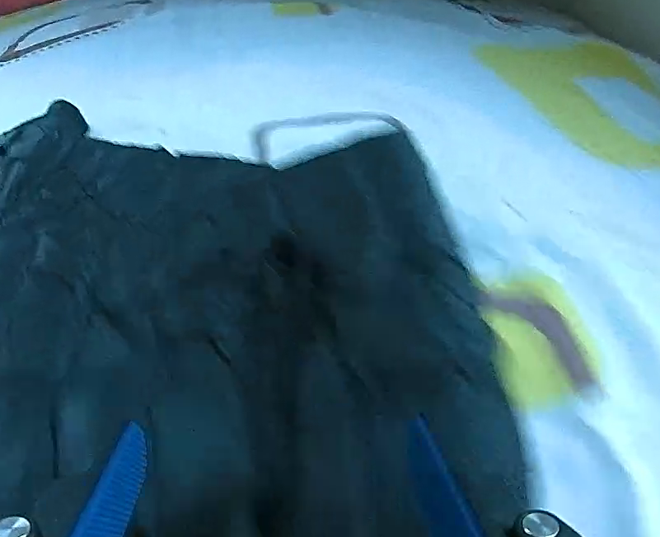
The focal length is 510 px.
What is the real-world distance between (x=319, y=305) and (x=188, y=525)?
98 mm

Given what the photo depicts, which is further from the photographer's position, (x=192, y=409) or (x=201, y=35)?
(x=201, y=35)

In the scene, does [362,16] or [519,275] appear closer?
[519,275]

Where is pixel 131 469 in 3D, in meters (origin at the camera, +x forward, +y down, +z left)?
(0.097, 0.043, 0.042)

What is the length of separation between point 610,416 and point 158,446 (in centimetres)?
18.0

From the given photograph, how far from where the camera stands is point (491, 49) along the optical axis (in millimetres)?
490

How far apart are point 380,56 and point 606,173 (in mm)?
247

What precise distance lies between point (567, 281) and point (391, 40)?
367 mm

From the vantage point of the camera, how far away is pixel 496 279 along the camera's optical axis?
0.242 meters

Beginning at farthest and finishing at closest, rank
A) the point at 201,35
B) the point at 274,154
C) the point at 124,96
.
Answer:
the point at 201,35 > the point at 124,96 > the point at 274,154

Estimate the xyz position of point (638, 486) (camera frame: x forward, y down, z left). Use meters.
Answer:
(0.159, 0.082, -0.124)

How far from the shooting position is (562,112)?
0.385 metres

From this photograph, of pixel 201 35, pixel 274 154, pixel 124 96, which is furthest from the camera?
pixel 201 35

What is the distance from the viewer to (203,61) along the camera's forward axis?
0.459m

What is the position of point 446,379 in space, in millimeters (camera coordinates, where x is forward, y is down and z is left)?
(174, 39, -42)

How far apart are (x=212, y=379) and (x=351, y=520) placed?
2.91 inches

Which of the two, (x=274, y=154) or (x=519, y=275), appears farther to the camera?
(x=274, y=154)

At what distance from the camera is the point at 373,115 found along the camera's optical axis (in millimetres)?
367

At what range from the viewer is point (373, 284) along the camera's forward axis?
202 mm

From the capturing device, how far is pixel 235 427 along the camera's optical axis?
0.167 meters

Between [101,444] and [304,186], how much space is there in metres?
0.151

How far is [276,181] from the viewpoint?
0.841ft

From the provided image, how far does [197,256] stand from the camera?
8.98 inches
